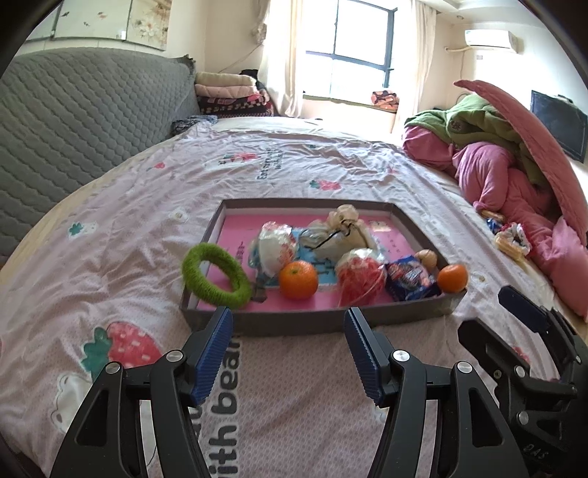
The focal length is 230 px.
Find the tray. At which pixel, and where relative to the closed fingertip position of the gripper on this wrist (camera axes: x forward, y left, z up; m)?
(312, 324), offset (0.059, -0.020, -0.028)

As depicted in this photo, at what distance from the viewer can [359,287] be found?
0.643 feet

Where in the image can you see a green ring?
(217, 276)

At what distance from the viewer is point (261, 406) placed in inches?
5.69

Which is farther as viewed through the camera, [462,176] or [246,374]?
[462,176]

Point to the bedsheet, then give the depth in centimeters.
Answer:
(294, 368), 17.2 centimeters

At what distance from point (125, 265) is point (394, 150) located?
0.966 metres

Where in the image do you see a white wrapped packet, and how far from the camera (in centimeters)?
(276,248), 22.7 centimeters

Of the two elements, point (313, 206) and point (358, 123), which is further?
point (358, 123)

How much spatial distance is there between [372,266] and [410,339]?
0.284 feet

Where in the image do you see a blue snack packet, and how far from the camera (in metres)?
(410, 281), 0.212 metres

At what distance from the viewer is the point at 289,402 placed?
0.149 meters

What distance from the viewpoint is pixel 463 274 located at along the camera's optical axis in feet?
0.632

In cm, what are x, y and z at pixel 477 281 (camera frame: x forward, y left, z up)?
(26.4, -29.2, -4.6)

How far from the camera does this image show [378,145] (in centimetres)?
85.0

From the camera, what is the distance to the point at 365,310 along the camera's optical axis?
0.609ft

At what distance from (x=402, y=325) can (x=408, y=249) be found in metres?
0.143

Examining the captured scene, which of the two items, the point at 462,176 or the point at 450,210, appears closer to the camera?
the point at 450,210

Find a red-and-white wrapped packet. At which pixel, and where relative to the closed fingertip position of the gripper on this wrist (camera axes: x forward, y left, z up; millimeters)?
(360, 274), offset (66, -63, 15)

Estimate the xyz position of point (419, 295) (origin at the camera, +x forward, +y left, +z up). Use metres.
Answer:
(0.207, -0.135, -0.046)

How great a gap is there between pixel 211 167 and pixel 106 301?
0.426 metres

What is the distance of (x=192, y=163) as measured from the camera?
544 millimetres

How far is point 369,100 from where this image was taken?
232.8 cm
